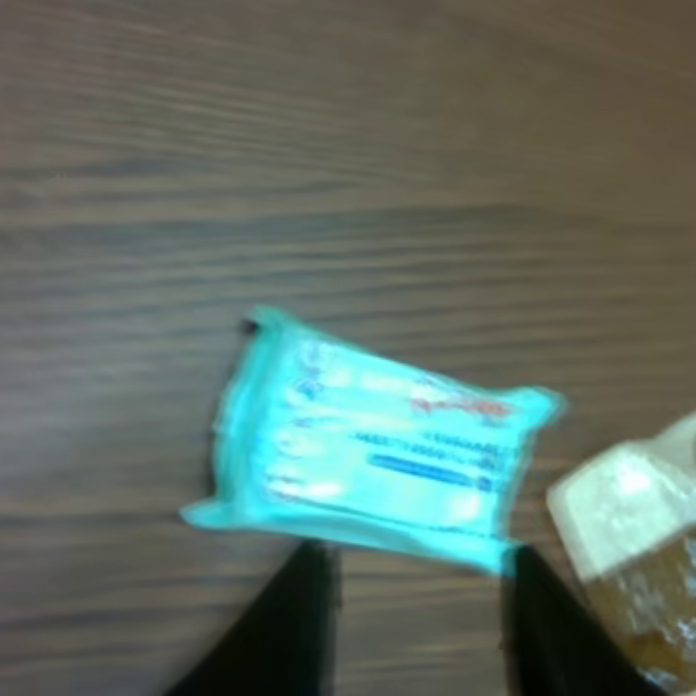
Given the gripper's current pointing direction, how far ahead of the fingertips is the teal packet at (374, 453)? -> 5.3 inches
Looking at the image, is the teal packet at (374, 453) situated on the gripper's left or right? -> left
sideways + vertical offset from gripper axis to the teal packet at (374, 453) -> left by 1.0 inches and down by 2.7 inches
